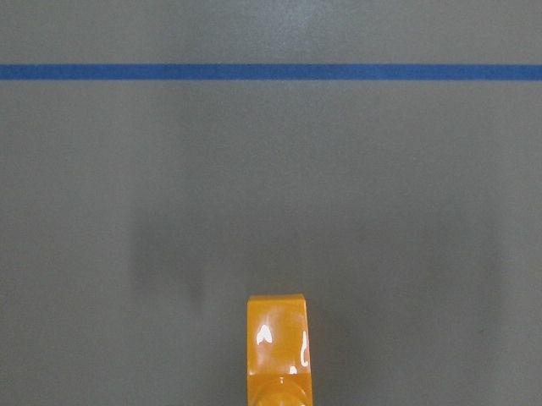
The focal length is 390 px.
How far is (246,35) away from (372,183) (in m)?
0.119

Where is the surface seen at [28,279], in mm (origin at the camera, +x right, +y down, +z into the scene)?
(-143, 46, 229)

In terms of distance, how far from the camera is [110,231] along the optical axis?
9.09 inches

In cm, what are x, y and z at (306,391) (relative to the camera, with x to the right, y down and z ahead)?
(1.6, 8.9, 18.4)

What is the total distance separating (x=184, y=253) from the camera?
22.9 centimetres

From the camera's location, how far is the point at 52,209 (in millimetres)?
233

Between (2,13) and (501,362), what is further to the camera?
(2,13)

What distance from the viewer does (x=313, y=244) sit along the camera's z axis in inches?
9.01

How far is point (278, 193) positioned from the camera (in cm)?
23.2

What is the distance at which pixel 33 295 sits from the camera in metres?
0.228

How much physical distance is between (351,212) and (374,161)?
0.034 metres

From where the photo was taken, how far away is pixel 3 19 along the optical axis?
0.242 metres

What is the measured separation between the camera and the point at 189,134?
0.772 feet

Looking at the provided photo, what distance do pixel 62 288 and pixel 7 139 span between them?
0.317 ft

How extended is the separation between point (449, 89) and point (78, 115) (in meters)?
0.224

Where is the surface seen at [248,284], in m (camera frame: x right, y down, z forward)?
(-0.014, 0.048, 0.227)

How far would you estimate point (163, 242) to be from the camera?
0.755 feet

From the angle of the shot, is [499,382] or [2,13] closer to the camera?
[499,382]

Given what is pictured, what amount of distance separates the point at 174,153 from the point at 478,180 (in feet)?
0.593

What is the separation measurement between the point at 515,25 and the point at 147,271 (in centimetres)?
26.6
